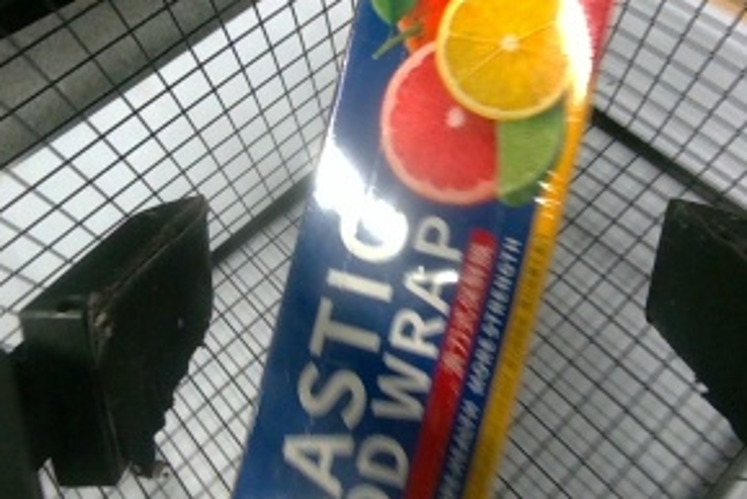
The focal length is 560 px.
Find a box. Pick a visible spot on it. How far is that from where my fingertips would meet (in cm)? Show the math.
Where the fingertips would meet: at (418, 236), depth ≈ 11.2 cm
Box: at (448, 215), depth ≈ 11.3 cm
Ahead = object depth - fingertip depth = 11.3 - 11.2 = 0.1 cm
Right of the fingertips ≈ 0.6 cm
Down from the fingertips ≈ -0.4 cm
Distance = √(ahead² + right² + down²) = √(0.1² + 0.6² + (-0.4)²) = 0.7 cm
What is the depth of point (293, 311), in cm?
11.6
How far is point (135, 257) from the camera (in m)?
0.072
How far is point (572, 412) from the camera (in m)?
0.221
